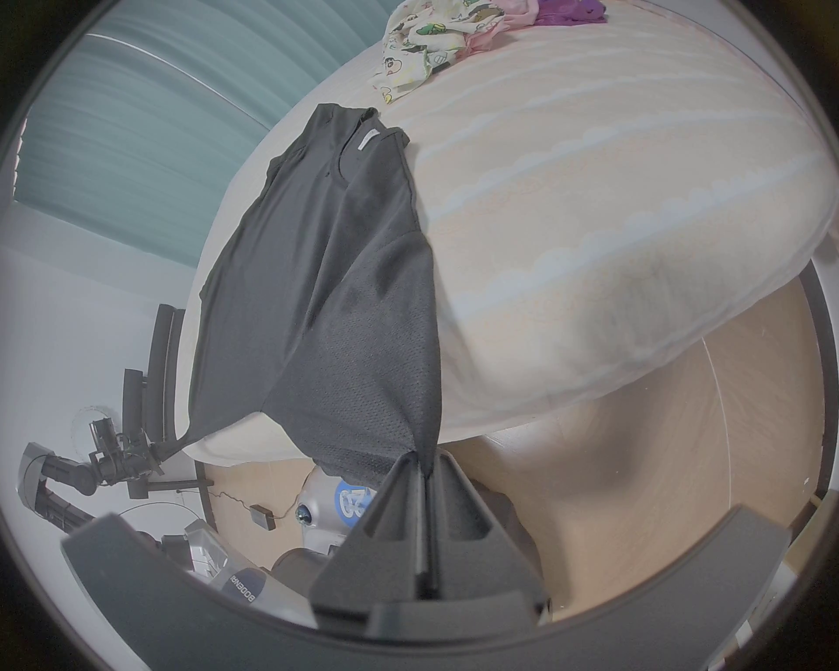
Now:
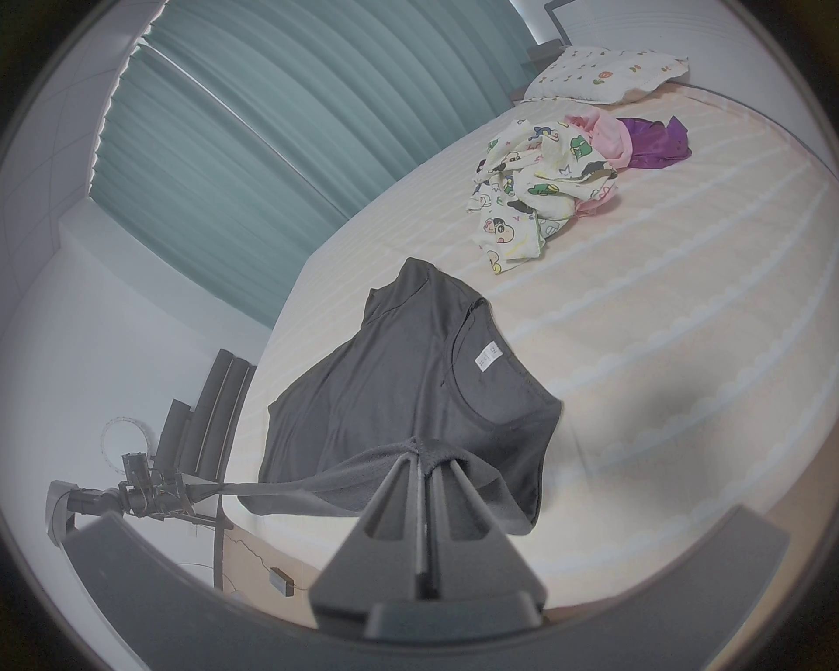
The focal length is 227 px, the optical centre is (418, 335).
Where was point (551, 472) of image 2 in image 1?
[424, 212]
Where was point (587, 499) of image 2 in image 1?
[469, 225]
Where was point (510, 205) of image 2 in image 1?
[404, 50]
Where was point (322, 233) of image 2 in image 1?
[245, 154]
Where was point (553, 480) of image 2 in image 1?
[428, 218]
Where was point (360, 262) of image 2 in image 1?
[275, 152]
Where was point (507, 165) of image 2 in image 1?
[406, 24]
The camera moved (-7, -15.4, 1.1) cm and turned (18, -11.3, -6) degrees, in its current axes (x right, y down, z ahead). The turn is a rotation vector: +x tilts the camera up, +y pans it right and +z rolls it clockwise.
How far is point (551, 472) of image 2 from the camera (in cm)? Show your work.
Same point in image 1: (424, 212)
Lens distortion: too large to triangulate
Depth ≈ 16.0 cm
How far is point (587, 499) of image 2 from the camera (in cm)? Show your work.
Same point in image 1: (469, 225)
Lens distortion: too large to triangulate
Depth ≈ 13.1 cm
